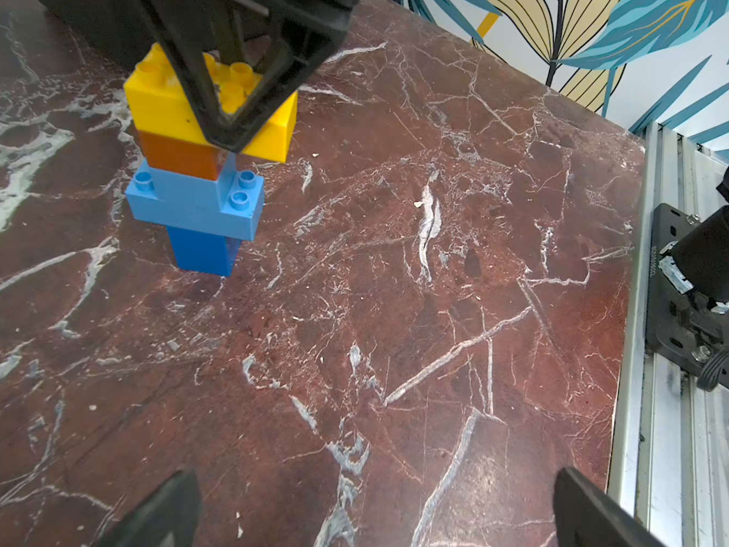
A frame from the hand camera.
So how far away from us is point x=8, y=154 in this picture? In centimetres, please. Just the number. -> 25.7
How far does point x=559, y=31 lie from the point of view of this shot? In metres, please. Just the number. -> 0.534
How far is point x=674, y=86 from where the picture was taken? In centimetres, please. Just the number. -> 50.5
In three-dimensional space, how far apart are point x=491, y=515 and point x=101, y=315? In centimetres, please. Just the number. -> 24.1
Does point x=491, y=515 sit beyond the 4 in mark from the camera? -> Yes.
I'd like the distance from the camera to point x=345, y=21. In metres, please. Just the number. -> 0.105
